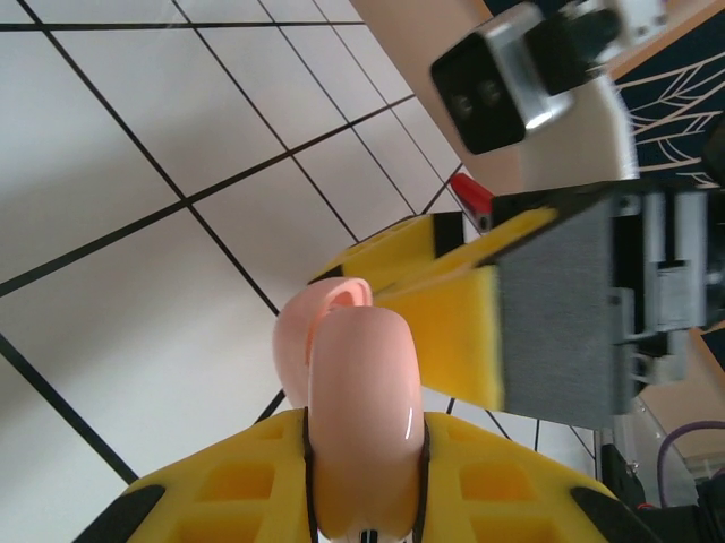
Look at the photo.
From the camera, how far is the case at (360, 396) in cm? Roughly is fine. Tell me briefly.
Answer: Roughly 7 cm from the viewpoint.
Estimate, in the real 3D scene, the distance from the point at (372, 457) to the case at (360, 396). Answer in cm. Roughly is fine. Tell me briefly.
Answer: ~1 cm
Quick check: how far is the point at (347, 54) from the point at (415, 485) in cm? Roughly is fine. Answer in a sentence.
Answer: I'd say 45 cm.
